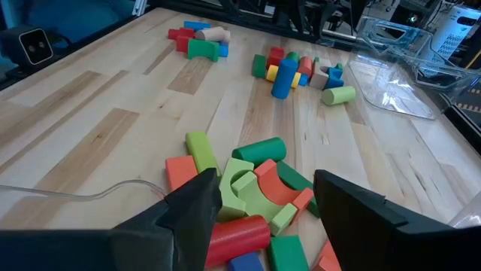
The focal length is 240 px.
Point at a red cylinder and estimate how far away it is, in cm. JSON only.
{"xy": [241, 236], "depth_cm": 20.0}
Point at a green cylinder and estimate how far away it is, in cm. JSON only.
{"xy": [266, 150], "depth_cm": 28.5}
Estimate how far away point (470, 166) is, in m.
0.380
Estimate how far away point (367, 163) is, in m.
0.342
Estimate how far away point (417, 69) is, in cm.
59.8
